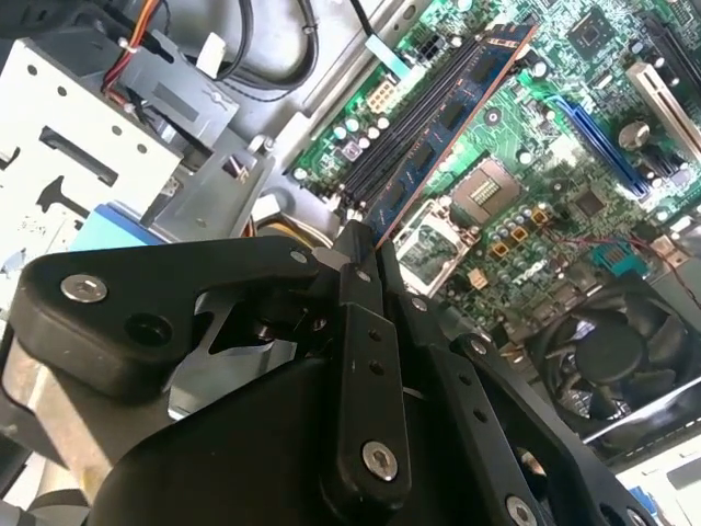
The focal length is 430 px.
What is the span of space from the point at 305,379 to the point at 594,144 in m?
0.294

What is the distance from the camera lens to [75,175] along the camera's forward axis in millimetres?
164

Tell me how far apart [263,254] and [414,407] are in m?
0.049

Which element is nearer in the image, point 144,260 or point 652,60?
point 144,260

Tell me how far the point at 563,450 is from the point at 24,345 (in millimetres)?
99

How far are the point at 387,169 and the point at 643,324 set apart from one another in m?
0.192

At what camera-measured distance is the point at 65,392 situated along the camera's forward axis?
0.205 ft

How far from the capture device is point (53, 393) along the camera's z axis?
2.52 inches

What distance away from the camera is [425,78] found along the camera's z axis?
0.278 metres

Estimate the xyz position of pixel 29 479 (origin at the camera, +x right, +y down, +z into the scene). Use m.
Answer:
(-0.402, 0.272, 0.538)

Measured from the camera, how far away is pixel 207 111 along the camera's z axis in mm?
249

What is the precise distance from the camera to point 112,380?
0.209 feet

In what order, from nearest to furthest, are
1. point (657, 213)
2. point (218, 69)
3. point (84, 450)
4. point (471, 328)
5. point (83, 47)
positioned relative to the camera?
1. point (84, 450)
2. point (83, 47)
3. point (218, 69)
4. point (657, 213)
5. point (471, 328)

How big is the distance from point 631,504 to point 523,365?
0.939 ft

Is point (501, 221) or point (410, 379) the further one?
point (501, 221)

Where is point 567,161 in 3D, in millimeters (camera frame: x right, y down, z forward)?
(156, -72, 307)

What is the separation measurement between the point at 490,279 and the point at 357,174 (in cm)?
14.3

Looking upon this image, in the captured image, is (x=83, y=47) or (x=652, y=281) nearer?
(x=83, y=47)

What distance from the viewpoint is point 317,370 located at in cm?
8.5

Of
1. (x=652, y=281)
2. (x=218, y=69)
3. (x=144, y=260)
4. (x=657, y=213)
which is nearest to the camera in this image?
(x=144, y=260)

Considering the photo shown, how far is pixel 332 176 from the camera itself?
31.4 centimetres

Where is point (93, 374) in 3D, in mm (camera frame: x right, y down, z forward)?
(-38, 17, 64)

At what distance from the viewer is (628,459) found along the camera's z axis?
0.807 ft
